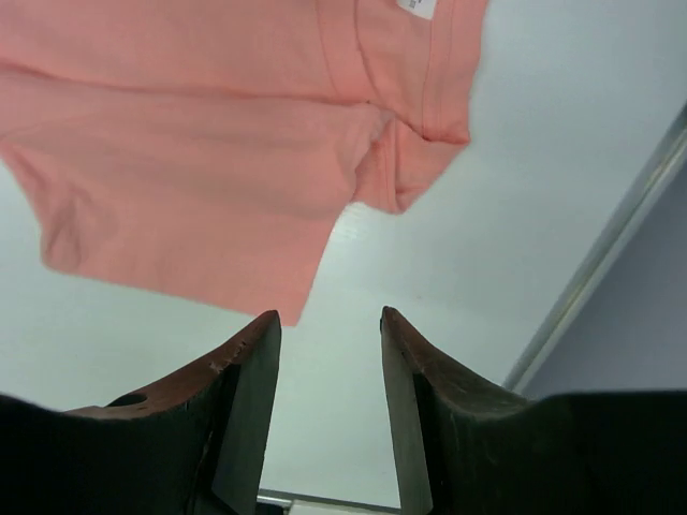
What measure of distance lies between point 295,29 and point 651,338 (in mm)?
329

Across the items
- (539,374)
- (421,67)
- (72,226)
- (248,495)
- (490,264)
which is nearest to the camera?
(248,495)

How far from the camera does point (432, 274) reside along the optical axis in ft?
1.055

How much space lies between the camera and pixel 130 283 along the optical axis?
12.04 inches

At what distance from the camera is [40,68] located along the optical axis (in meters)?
0.235

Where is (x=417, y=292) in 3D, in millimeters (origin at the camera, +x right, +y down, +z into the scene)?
(55, 25, 329)

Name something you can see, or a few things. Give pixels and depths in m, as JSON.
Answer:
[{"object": "raised rail", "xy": [601, 247], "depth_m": 0.320}]

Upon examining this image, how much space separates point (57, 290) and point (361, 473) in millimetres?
324

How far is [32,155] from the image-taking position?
0.841 feet

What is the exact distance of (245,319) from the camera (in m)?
0.329

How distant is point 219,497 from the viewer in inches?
3.02

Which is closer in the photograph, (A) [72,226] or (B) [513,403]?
(B) [513,403]

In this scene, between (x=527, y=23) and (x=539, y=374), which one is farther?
(x=539, y=374)

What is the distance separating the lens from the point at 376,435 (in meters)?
0.404

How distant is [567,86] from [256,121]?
0.195 metres

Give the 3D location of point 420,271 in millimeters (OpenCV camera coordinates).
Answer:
(56, 9, 320)

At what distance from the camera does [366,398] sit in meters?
0.379

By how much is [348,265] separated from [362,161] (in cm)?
8.2
